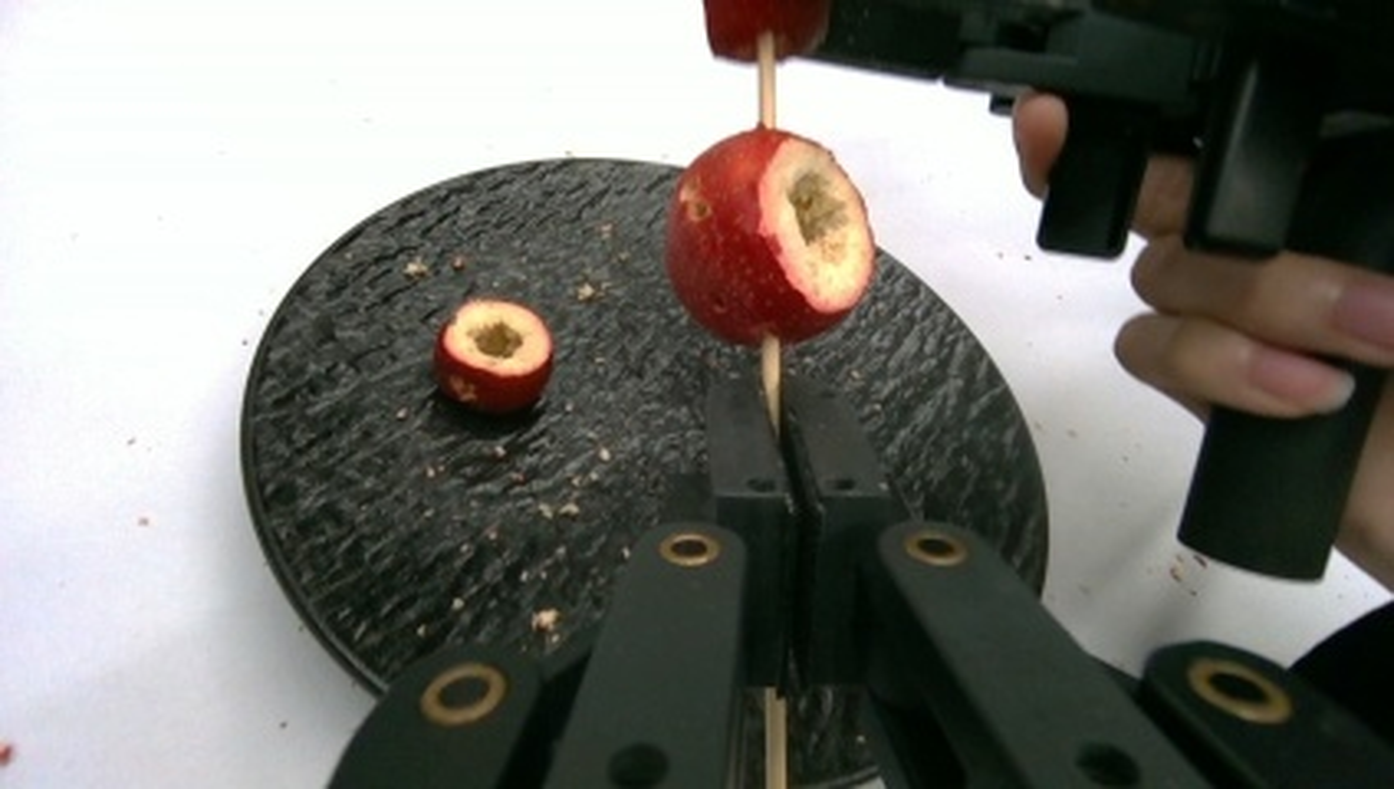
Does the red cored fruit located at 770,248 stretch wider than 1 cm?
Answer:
Yes
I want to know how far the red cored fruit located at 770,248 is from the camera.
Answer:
7.9 cm
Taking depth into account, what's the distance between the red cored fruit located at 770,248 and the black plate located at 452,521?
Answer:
11.3 cm
